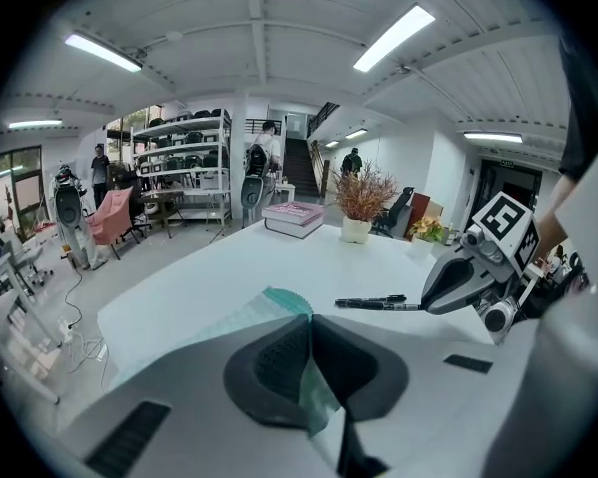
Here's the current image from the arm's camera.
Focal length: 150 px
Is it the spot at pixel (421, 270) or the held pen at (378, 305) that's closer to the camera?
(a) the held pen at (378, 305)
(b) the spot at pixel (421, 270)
(a) the held pen at (378, 305)
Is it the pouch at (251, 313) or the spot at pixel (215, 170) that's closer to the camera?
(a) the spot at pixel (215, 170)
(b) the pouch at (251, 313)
(b) the pouch at (251, 313)
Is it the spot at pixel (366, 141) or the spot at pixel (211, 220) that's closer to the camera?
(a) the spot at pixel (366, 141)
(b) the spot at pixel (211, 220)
(b) the spot at pixel (211, 220)
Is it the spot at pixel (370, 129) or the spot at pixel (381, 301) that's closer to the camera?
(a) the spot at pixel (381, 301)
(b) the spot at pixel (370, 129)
(a) the spot at pixel (381, 301)
